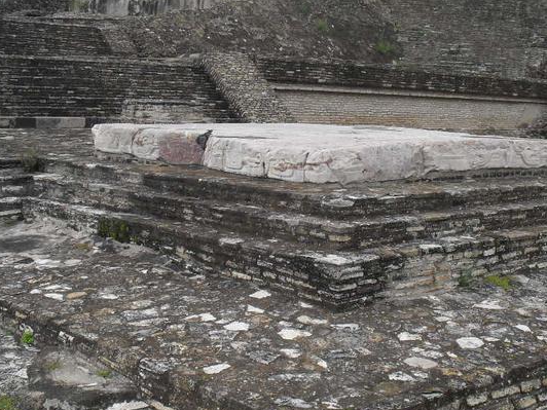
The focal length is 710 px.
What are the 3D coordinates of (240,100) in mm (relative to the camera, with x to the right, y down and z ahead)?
(-481, -1506, 10234)

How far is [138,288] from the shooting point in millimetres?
3674

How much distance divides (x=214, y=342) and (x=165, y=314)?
442 millimetres

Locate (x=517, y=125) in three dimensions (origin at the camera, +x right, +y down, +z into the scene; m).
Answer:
(4.90, -1.59, 14.31)

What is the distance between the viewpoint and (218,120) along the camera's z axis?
32.8 feet

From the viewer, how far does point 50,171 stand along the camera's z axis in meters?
5.78

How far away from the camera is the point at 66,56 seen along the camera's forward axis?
11.7 metres

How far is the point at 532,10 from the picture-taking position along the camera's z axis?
17.1 m

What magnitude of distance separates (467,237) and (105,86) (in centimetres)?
722

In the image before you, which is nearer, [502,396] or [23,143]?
[502,396]

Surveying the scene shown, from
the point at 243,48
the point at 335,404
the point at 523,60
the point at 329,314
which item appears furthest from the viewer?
the point at 523,60

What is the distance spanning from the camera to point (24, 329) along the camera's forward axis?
332 cm

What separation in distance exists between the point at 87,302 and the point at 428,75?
10.5 m

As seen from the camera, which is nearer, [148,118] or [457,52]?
[148,118]

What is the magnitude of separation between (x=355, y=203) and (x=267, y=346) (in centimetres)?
115

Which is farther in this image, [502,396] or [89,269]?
[89,269]

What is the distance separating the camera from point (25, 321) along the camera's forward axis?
10.9 ft

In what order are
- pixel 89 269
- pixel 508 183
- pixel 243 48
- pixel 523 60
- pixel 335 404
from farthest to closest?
pixel 523 60 → pixel 243 48 → pixel 508 183 → pixel 89 269 → pixel 335 404

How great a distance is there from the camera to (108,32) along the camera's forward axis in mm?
13162

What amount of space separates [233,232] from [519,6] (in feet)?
50.6

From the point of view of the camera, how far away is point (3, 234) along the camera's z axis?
16.2 feet

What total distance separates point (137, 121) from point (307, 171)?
18.2 feet

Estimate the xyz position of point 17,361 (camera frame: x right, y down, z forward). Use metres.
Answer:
(-1.12, 0.69, 3.09)
